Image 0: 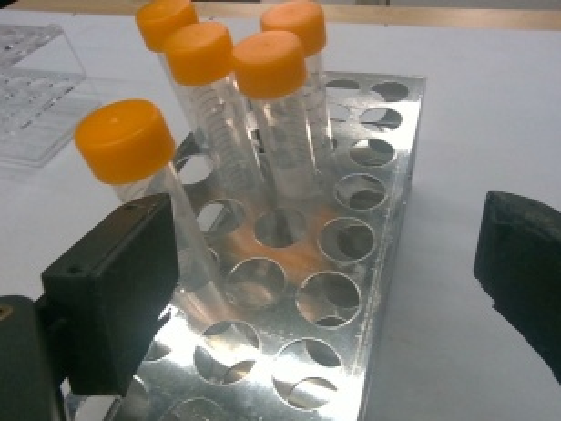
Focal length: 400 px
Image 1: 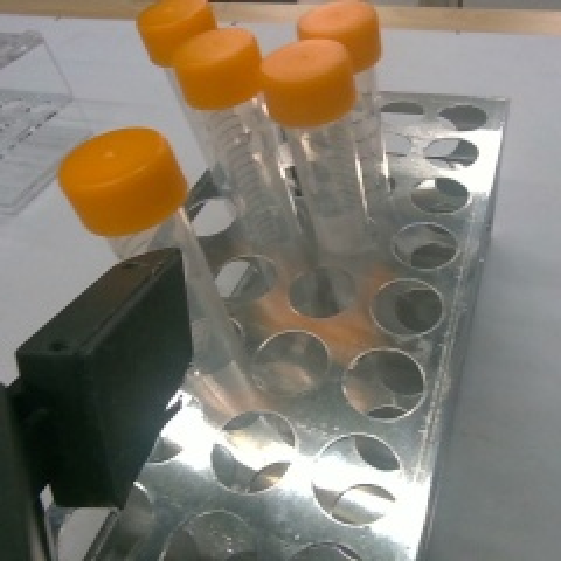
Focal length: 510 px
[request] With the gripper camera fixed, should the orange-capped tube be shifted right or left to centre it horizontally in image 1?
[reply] right
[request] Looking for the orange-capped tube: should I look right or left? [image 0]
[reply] left
